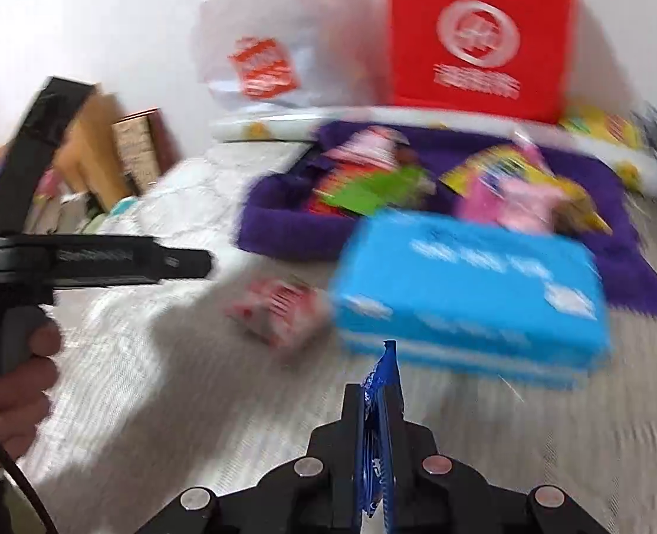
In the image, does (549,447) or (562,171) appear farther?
(562,171)

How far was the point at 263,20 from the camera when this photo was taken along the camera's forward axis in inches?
15.24

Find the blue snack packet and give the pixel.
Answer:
[378,423]

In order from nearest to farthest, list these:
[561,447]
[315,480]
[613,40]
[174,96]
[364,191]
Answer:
[315,480] → [561,447] → [364,191] → [613,40] → [174,96]

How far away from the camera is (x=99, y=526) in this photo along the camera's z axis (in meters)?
0.16

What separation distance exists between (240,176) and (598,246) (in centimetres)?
40.9

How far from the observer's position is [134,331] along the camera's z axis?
275 millimetres

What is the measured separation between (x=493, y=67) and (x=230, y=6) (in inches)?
13.46

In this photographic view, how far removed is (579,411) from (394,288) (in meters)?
0.14

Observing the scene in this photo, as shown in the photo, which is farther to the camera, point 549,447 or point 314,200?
point 314,200

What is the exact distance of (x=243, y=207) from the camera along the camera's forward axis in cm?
32.1

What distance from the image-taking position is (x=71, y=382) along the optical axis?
24.6cm

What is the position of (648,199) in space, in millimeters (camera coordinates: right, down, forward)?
(404, -101, 326)

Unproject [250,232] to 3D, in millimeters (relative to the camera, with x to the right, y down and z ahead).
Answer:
(-68, -31, 315)

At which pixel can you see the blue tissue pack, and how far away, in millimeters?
(467,288), 184 millimeters

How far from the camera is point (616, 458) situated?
0.471 ft

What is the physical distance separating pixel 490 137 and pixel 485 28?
14.2 centimetres

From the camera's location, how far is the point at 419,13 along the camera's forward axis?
35.6 cm

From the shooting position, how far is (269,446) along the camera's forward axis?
0.19m
